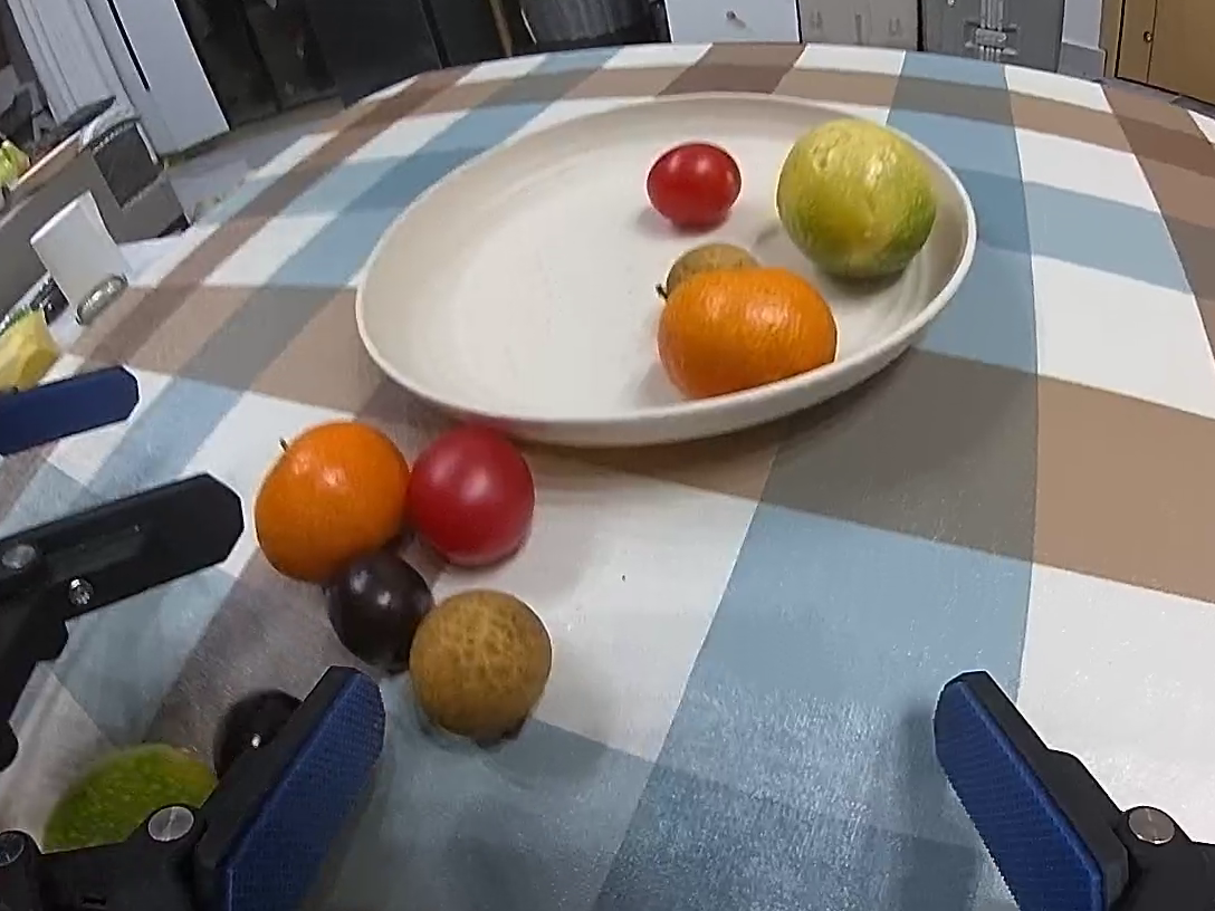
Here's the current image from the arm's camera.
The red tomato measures 28 mm across.
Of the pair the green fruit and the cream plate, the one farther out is the cream plate.
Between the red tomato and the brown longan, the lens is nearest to the brown longan.
